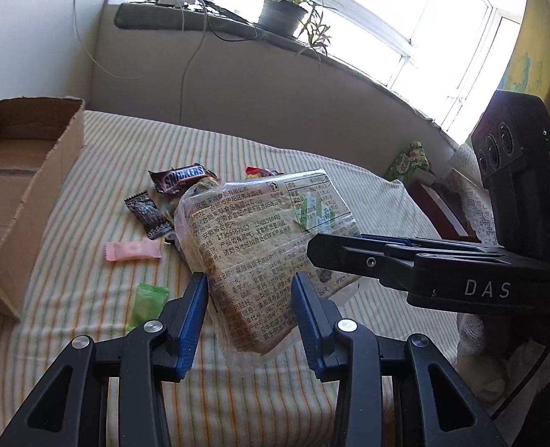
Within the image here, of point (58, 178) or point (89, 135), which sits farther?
point (89, 135)

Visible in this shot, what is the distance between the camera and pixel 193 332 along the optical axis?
83 millimetres

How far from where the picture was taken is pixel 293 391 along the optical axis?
0.530 feet

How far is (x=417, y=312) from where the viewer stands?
27.6cm

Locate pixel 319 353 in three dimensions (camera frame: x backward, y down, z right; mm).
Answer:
(-73, 42, 15)

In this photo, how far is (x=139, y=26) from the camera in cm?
43.5

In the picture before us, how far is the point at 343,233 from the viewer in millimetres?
161

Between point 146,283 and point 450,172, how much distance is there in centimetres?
144.6

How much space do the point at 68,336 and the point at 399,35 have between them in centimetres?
200.7

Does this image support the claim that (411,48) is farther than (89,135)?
Yes

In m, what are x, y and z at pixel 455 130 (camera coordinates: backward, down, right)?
(-1.739, -0.806, 1.681)

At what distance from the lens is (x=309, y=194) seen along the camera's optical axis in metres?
0.16

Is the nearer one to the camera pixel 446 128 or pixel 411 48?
pixel 411 48

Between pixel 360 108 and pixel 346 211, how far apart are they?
29.84 inches

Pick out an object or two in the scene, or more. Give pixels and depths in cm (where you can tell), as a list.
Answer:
- pink candy (133, 251): 18.1 cm
- dark candy (147, 214): 21.1 cm
- clear-wrapped bread packet (255, 245)
- potted plant (284, 12): 52.2 cm
- green candy (149, 302): 16.0 cm

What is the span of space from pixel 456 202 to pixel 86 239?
4.799 ft

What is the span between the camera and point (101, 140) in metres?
0.27

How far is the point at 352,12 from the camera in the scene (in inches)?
42.54
